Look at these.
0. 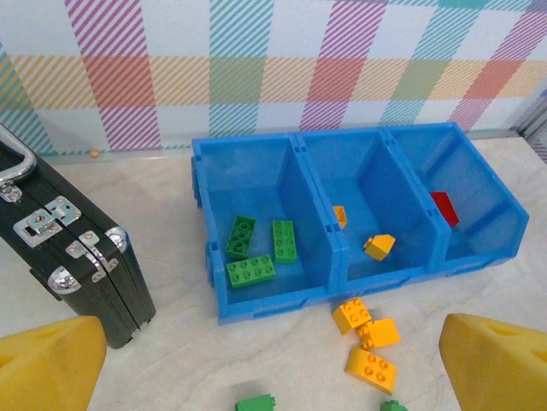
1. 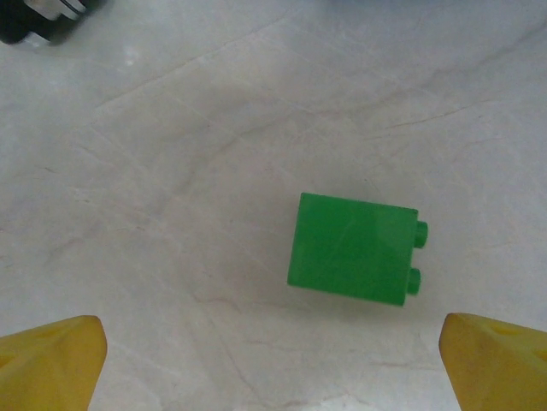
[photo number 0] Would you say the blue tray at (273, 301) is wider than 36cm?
No.
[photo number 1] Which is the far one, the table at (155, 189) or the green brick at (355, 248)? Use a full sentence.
For the table at (155, 189) versus the green brick at (355, 248), the deeper object is the table.
